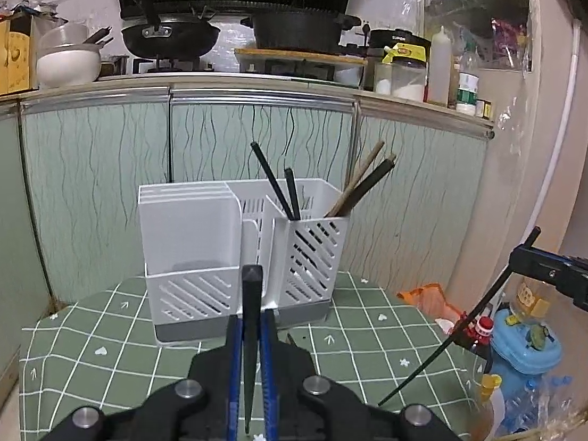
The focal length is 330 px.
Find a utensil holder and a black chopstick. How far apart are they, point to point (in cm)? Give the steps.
Utensil holder: pixel (298, 255), depth ≈ 37.9 cm
Black chopstick: pixel (278, 188), depth ≈ 32.4 cm
Gap in the image plane ≈ 7.4 cm
Depth gap = 37.9 - 32.4 = 5.5 cm
Total distance = √(gap in the image plane² + depth gap²) = √(7.4² + 5.5²) = 9.2 cm
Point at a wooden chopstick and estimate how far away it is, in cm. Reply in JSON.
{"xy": [333, 212], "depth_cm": 36.8}
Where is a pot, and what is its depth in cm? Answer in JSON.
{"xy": [289, 27], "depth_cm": 81.3}
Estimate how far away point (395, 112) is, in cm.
70.2
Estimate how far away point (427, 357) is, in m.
0.380
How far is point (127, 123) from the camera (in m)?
0.727
